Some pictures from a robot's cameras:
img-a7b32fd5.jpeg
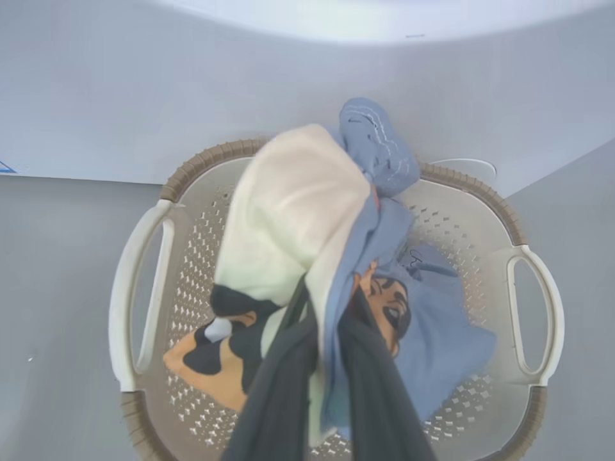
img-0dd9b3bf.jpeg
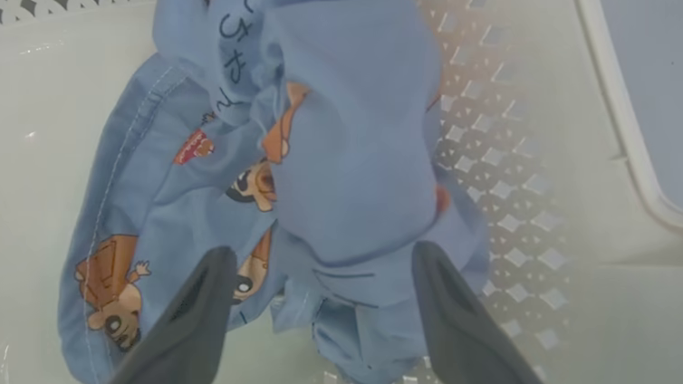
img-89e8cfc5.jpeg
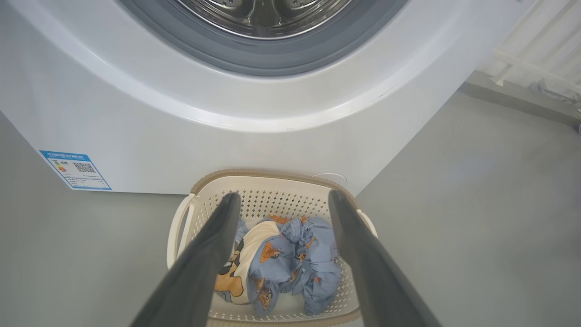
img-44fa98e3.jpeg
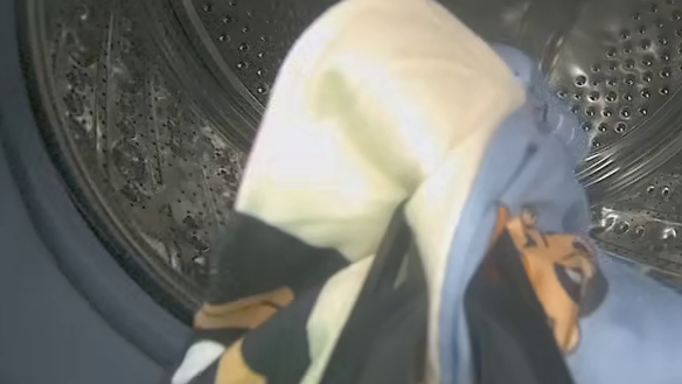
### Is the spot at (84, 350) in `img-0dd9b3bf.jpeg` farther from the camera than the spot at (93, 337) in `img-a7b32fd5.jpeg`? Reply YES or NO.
NO.

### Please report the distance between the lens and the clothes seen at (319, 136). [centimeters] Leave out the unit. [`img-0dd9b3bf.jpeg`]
12.0

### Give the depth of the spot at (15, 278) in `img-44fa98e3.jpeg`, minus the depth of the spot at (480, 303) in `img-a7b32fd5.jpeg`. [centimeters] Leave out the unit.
-7.9

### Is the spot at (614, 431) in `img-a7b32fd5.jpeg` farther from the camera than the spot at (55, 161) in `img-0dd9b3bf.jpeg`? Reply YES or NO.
YES.

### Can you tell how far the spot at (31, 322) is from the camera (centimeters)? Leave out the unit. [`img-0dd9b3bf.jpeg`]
18.4

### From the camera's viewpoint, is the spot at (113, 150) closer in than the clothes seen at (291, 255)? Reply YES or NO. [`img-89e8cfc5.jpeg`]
YES.

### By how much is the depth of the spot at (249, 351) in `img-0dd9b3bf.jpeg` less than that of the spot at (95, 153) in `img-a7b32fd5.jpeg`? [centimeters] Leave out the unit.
6.0

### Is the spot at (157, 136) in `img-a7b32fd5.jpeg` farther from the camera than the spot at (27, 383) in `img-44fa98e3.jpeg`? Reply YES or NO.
YES.

